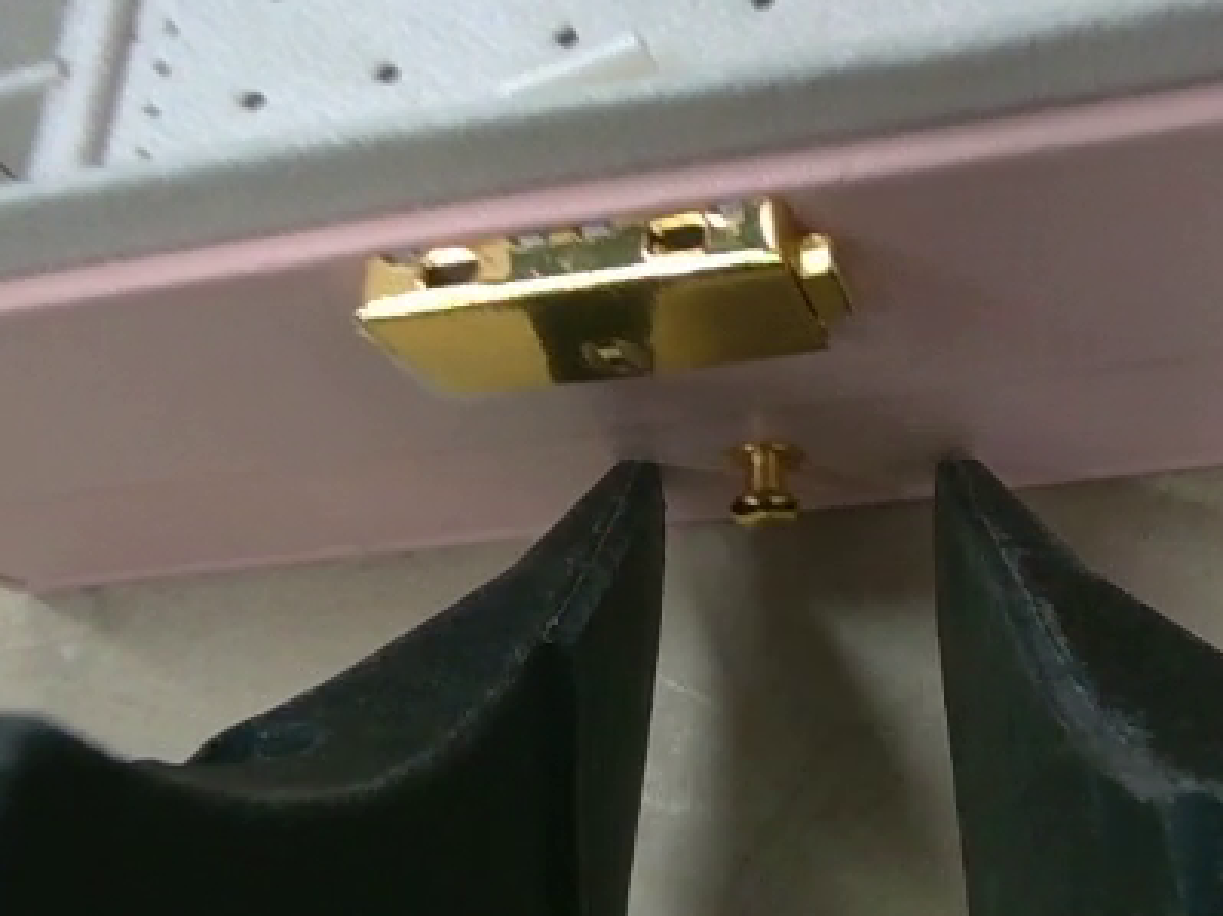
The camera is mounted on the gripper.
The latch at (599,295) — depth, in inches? Maybe 4 inches.
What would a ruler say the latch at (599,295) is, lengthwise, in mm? Probably 37 millimeters.
